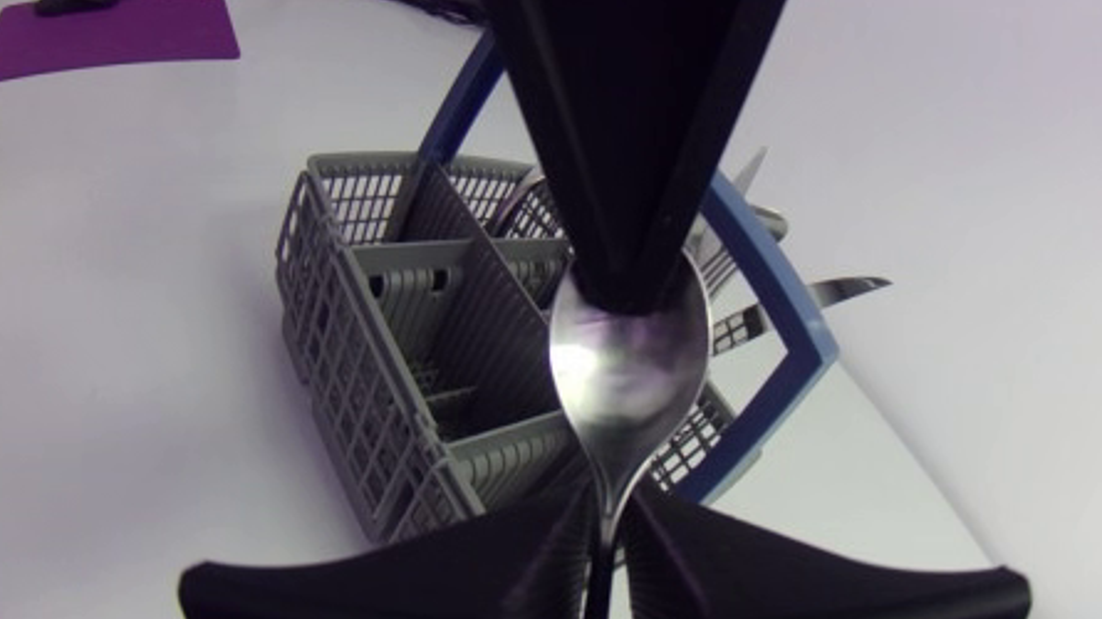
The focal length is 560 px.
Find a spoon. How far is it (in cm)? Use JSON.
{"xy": [632, 370], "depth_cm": 10.1}
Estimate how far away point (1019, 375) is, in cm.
55.6
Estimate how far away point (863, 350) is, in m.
0.69
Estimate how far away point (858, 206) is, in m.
0.65
